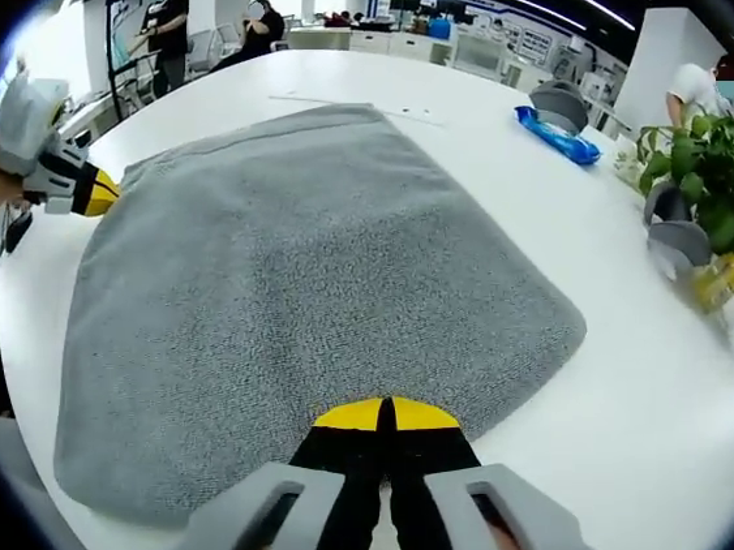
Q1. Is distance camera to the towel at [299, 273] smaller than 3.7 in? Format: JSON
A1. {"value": false}

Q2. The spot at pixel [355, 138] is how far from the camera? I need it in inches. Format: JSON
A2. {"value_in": 10}

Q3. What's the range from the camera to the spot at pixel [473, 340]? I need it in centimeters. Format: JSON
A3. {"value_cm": 13}

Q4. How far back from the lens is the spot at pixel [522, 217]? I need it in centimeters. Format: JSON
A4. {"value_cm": 21}

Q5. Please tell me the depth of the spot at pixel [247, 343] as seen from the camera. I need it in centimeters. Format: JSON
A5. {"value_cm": 13}

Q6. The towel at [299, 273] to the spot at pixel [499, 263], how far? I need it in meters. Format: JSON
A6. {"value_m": 0.13}

